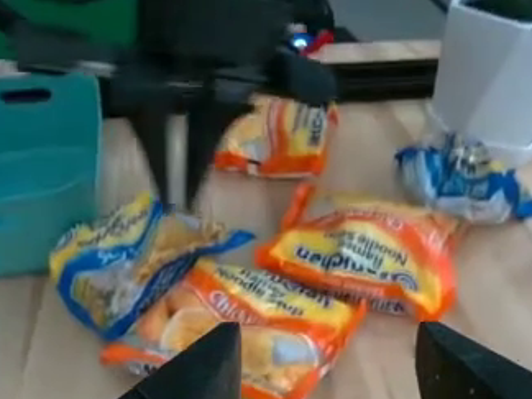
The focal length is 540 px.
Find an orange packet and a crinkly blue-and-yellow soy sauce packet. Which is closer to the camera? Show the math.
Orange packet: at (365, 247), depth: about 38.7 cm
Crinkly blue-and-yellow soy sauce packet: at (455, 179), depth: about 42.9 cm
Depths: 38.7 < 42.9
Closer to the camera: orange packet
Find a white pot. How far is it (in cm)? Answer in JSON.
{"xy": [511, 59], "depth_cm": 45.7}
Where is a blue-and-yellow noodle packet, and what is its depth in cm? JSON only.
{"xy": [123, 256], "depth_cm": 36.2}
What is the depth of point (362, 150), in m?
0.552
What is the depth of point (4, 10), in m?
0.519
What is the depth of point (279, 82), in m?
0.325
